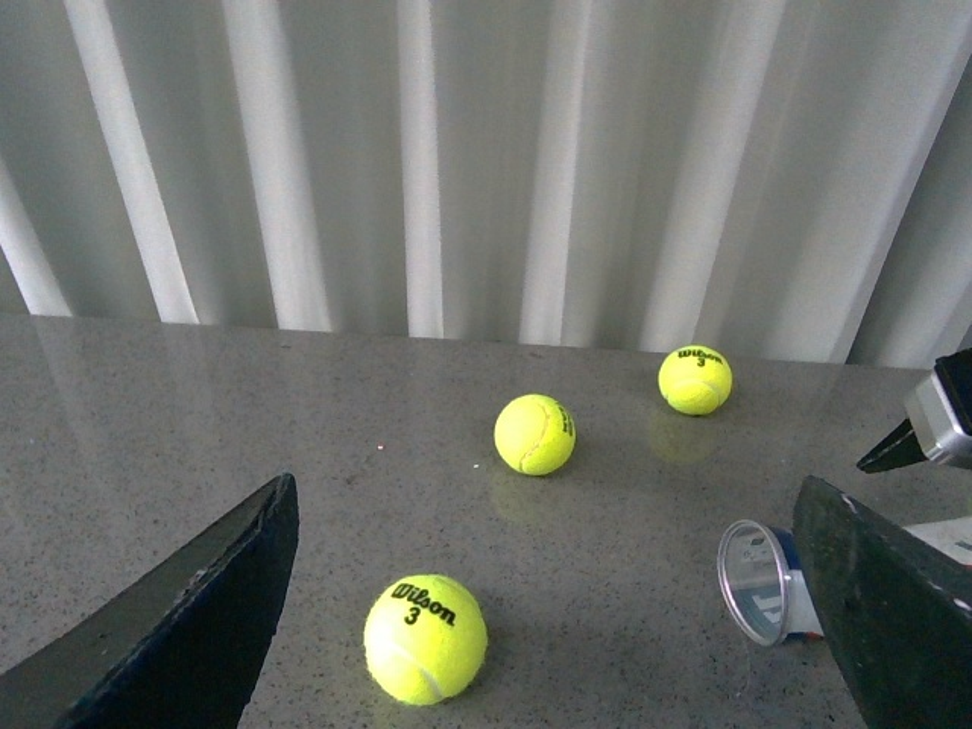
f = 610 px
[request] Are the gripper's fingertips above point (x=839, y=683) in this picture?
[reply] yes
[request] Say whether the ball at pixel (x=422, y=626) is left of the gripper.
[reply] yes
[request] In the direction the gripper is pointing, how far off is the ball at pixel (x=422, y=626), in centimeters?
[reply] 13.0 cm
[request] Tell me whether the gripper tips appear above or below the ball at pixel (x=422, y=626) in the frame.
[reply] above
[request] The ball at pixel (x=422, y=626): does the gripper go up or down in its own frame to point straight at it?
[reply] down
